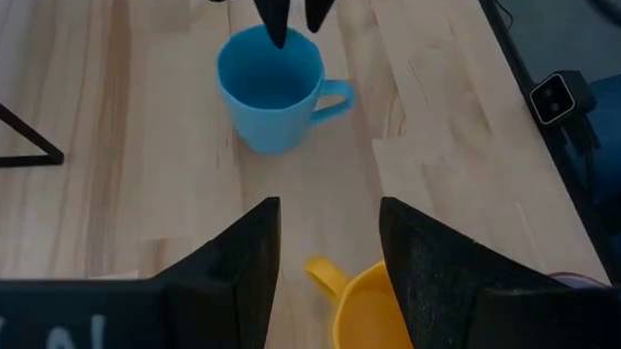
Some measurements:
Q: From the hand camera, give the yellow handle's vertical offset from the gripper centerline. (Unit: centimetres) No need to be exact. Say it as you would aloud.
A: Down by ten centimetres.
Q: In this picture, the blue mug is left of the gripper or right?
A: Left.
Q: How far is the blue mug from me, looking through this camera? (Unit: centimetres) No need to be exact. Say it as you would aloud.
A: Thirty-six centimetres.
Q: Distance of the yellow handle from the lens? (Unit: centimetres) No need to be exact. Say it as you would aloud.
A: Twenty-four centimetres.
